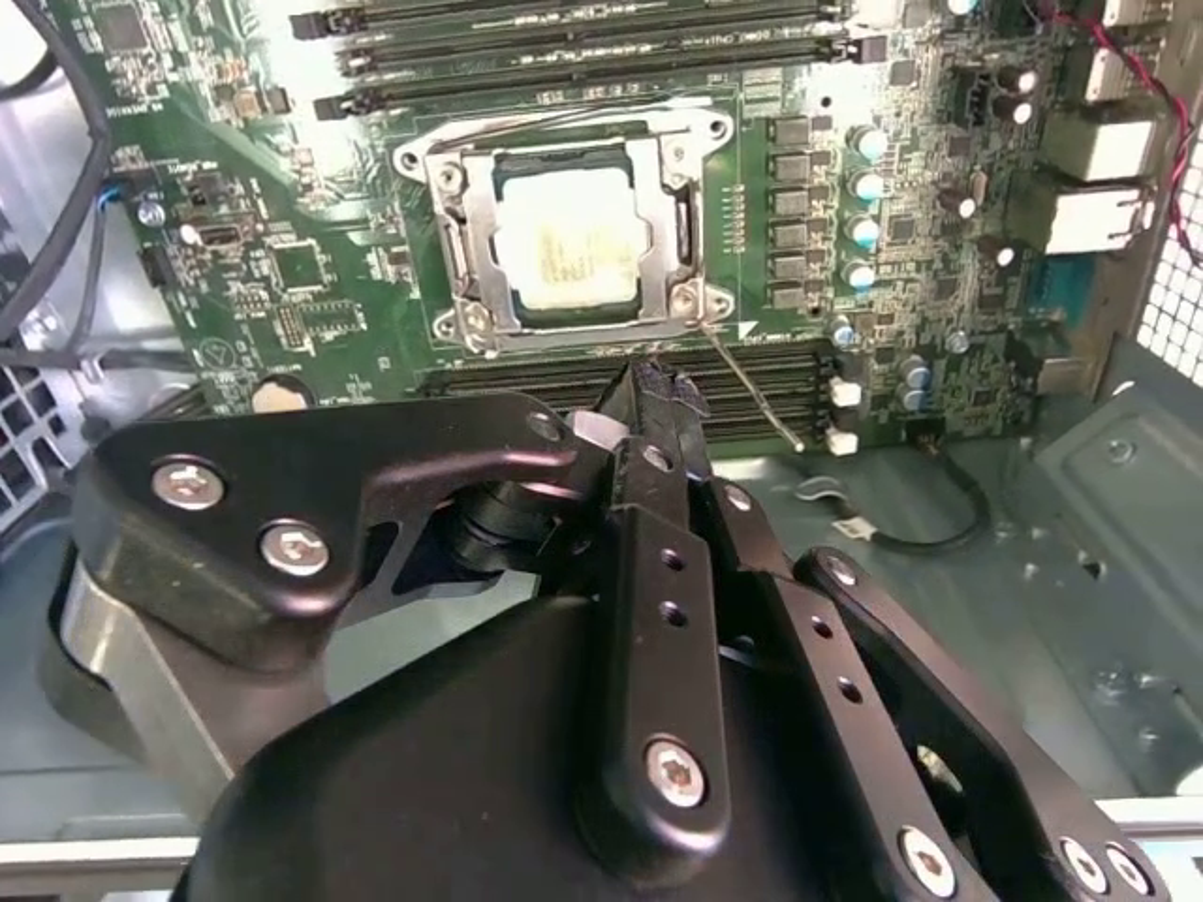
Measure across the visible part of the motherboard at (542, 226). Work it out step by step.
Physical size ≈ 30.4 cm
Edge pixels: (136, 226), (1140, 226)
Size in pixels = 1140 − 136 = 1004 px
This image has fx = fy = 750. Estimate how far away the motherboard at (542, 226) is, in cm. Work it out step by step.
Distance from the camera = focal length × physical size / size in pixels = 750 × 30.4 / 1004 = 22.7 cm
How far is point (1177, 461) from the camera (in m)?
0.187
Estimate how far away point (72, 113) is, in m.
0.234
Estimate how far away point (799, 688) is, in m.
0.082
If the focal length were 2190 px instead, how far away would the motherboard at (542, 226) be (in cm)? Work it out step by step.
Distance from the camera = focal length × physical size / size in pixels = 2190 × 30.4 / 1004 = 66.3 cm
